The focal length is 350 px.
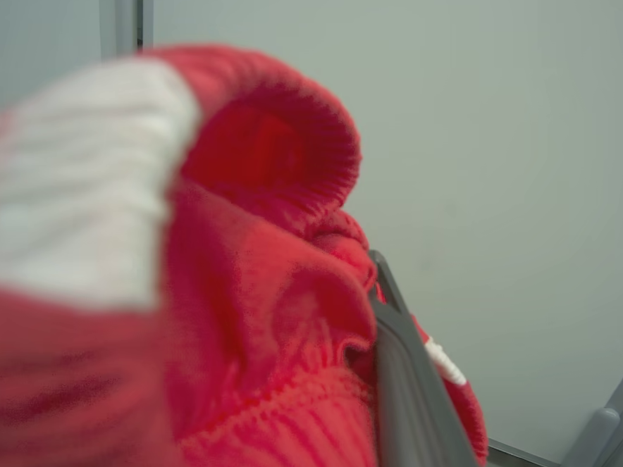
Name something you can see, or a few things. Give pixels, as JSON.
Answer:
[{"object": "fabric", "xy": [259, 317]}]

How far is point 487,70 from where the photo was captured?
0.463m

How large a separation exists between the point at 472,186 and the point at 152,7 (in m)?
0.635

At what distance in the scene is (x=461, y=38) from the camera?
0.463 m

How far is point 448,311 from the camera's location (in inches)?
23.30

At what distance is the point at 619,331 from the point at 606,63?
39.7 cm

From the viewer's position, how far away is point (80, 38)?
1.729 feet

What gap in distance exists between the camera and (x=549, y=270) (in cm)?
50.5

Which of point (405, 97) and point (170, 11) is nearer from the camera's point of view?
point (405, 97)

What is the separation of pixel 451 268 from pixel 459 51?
1.099ft

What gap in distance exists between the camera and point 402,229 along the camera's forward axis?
1.914ft

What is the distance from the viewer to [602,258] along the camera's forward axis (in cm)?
47.0

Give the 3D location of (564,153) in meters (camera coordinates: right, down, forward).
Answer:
(0.359, -0.113, 0.455)

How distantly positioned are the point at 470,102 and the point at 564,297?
33.8 cm

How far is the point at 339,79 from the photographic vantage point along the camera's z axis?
0.548 metres

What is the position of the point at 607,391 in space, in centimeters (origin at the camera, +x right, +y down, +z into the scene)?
(48.8, 26.3, 51.7)

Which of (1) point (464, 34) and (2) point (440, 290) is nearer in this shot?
(1) point (464, 34)
